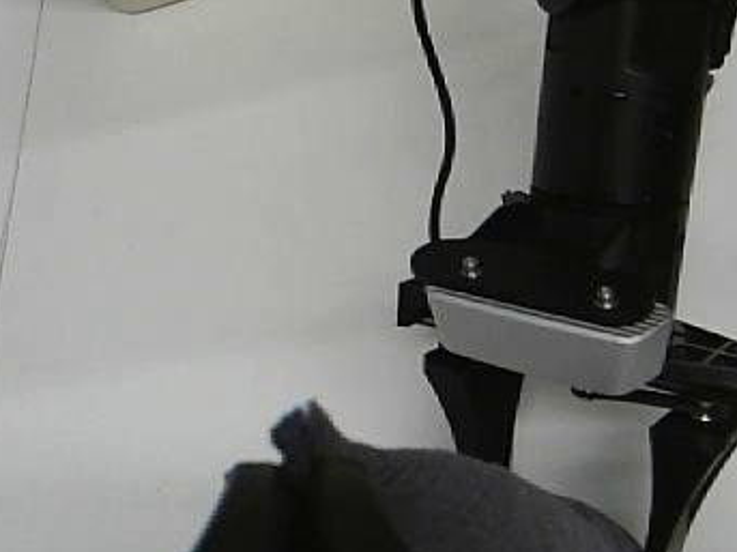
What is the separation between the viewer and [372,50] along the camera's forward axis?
1.985 feet

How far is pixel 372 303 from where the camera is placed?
54.5 centimetres

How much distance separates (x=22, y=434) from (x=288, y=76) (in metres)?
0.26

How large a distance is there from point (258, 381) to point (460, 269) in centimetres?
21.8

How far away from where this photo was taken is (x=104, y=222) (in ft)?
2.04

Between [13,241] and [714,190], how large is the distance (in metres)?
0.40

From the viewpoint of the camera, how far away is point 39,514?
1.851 ft

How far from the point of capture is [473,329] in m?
0.36

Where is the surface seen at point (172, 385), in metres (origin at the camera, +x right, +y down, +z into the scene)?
(-0.105, 0.059, 0.566)

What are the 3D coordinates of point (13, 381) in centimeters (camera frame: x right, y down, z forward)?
(-20.5, 6.1, 60.2)

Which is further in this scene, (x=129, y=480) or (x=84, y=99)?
(x=84, y=99)

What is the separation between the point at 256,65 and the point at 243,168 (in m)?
0.07

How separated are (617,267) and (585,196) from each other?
0.03m

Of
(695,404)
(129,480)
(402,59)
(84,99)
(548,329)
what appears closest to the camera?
(548,329)

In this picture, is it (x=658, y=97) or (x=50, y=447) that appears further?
(x=50, y=447)

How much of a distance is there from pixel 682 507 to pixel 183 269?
1.027 ft

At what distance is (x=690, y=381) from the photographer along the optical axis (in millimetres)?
360

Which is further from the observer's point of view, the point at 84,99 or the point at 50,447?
the point at 84,99

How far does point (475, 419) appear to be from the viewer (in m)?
0.42

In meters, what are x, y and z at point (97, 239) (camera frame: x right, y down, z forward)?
(-0.161, -0.022, 0.619)

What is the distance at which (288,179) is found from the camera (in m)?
0.59

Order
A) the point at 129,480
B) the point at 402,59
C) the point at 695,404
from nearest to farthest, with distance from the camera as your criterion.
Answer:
the point at 695,404, the point at 129,480, the point at 402,59

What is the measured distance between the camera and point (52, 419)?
583 mm
